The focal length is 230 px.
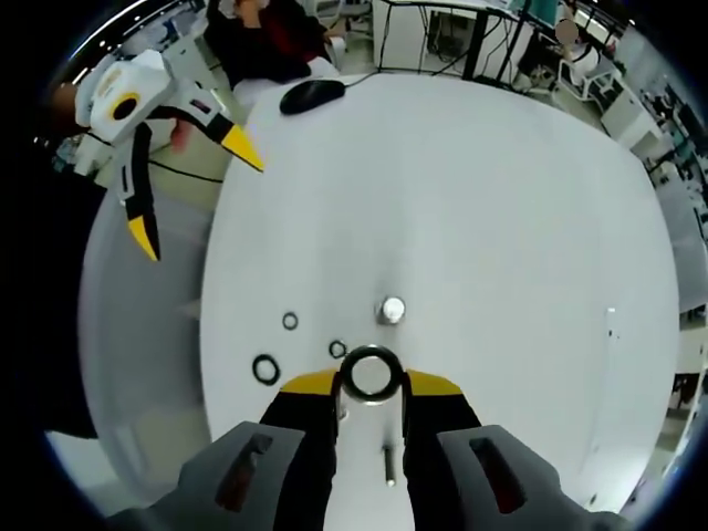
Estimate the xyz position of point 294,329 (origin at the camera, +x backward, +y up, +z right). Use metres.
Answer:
(-0.224, -0.057, -0.068)

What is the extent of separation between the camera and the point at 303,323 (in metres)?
0.225

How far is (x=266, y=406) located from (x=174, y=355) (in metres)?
0.146

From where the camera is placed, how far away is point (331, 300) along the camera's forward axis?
0.229 m

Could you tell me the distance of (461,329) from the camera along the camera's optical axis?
0.703 ft

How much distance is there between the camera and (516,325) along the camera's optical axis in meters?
0.210

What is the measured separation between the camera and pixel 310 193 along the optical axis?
0.259 m

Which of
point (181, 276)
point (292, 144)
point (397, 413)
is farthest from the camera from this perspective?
point (292, 144)

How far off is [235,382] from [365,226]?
0.226 metres

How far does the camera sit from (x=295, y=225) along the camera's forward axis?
0.250 m

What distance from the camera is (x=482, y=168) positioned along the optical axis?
0.255 metres

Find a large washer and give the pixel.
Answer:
[370, 356]

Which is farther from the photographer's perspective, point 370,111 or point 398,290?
point 370,111

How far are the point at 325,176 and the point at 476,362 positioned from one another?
265 millimetres

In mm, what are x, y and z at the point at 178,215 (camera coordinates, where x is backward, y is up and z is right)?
(-233, 74, -242)

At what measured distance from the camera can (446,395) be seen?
0.259 feet

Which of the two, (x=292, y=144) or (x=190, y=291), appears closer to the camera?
(x=190, y=291)

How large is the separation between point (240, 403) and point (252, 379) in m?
0.037
